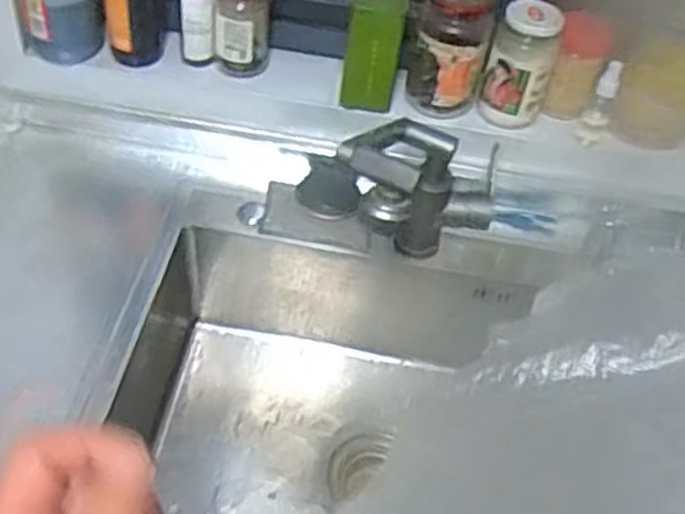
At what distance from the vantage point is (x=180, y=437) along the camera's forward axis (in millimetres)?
960

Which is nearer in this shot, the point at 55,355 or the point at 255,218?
the point at 255,218

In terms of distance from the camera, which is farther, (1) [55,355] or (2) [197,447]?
(1) [55,355]

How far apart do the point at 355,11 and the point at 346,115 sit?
0.484ft

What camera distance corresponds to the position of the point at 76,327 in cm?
108.8

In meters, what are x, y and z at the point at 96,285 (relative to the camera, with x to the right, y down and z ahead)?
(-0.332, 0.039, 1.087)

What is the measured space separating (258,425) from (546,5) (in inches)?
23.42

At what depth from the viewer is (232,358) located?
3.371ft

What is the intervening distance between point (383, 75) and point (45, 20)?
387mm

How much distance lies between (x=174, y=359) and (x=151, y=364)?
10.5cm

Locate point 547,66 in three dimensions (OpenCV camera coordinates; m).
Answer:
(0.232, -0.216, 0.907)

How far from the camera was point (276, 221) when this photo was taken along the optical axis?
0.952 m

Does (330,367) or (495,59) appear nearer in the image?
(495,59)

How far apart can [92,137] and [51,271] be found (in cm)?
19.4

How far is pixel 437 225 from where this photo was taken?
900mm

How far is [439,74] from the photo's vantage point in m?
0.896

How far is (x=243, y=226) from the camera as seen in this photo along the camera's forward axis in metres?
0.947

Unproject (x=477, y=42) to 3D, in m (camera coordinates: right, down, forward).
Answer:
(0.151, -0.240, 0.895)

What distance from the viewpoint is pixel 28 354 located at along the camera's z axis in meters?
1.080

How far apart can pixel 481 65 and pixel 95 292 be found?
23.09 inches

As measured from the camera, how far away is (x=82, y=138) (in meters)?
1.013
